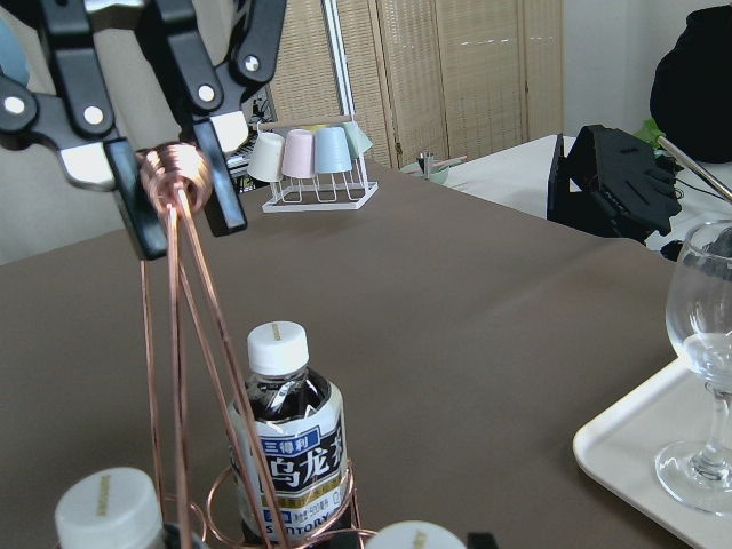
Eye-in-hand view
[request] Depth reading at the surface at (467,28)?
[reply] Approximately 2.11 meters
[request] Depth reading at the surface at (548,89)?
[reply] Approximately 2.46 meters
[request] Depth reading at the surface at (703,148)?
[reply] Approximately 1.29 meters
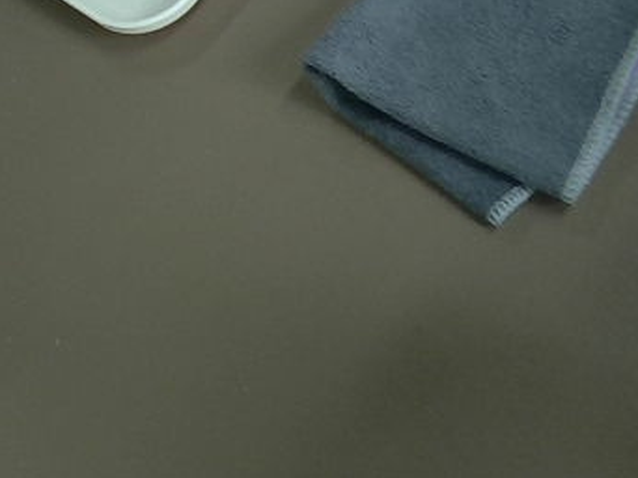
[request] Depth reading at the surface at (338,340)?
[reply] Approximately 0.34 meters
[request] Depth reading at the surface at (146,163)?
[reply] Approximately 0.39 meters
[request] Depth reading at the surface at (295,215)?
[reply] Approximately 0.37 meters
